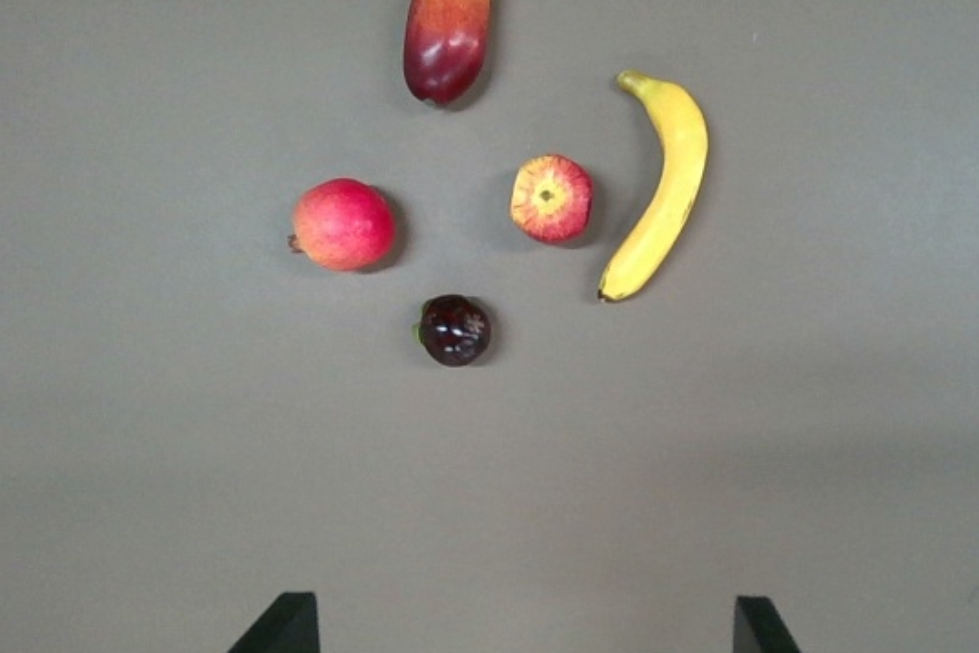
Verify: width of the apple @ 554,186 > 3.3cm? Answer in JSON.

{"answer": true}

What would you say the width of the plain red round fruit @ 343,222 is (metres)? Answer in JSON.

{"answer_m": 0.078}

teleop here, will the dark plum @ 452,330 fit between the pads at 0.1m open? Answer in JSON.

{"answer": true}

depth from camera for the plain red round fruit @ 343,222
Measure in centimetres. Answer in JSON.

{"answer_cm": 55.7}

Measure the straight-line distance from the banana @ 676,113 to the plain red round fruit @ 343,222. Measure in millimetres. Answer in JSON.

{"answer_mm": 280}

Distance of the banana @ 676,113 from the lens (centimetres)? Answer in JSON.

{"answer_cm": 56.6}

